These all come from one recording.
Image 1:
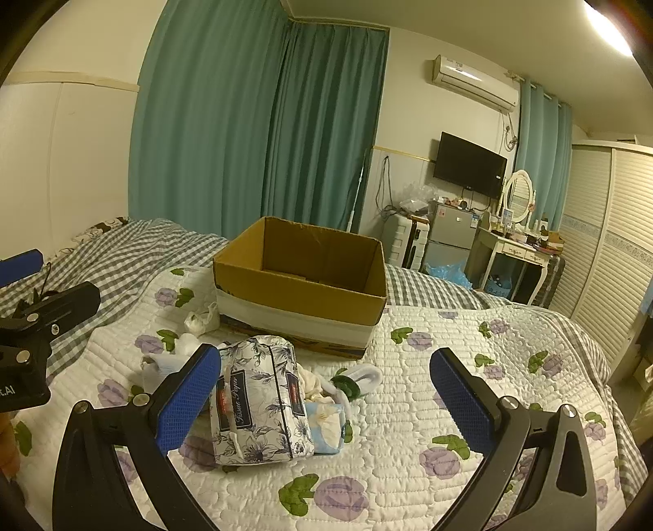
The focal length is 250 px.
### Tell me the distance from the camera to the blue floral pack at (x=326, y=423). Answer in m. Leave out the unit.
0.22

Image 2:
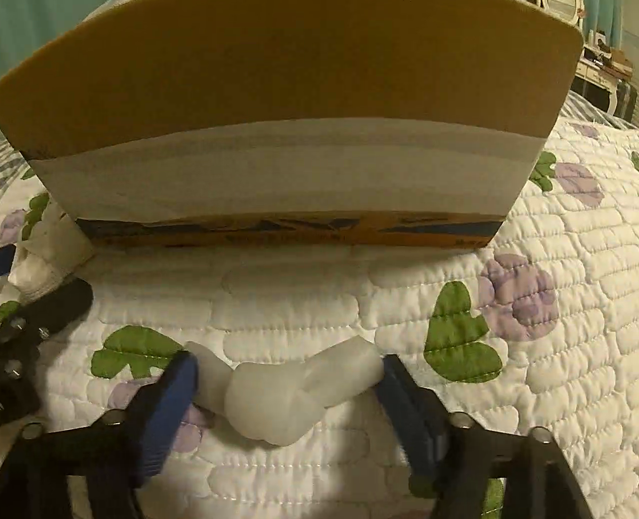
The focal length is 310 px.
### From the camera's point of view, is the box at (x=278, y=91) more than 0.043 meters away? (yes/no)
yes

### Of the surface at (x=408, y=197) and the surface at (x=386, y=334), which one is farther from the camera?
surface at (x=386, y=334)

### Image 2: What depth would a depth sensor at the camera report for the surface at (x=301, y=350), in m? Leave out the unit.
0.11

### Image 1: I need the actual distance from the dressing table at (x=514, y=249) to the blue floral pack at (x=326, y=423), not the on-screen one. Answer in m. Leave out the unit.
2.23

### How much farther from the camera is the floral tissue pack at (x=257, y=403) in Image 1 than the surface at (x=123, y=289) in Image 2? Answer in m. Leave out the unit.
0.06

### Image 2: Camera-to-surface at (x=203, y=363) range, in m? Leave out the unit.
0.10

